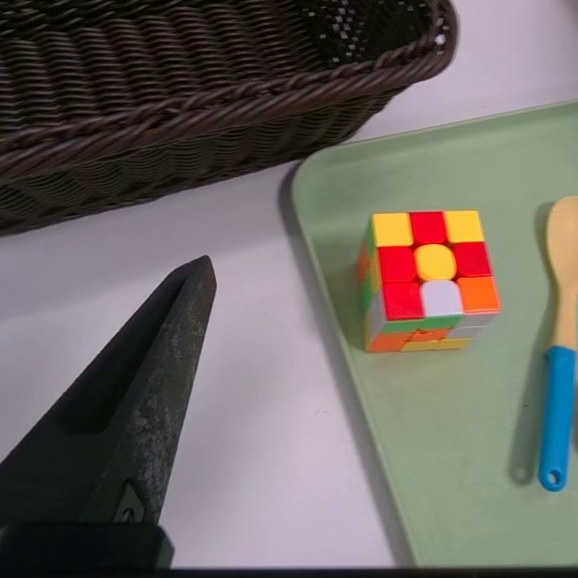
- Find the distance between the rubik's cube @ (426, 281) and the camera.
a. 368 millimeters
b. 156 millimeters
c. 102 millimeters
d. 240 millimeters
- d
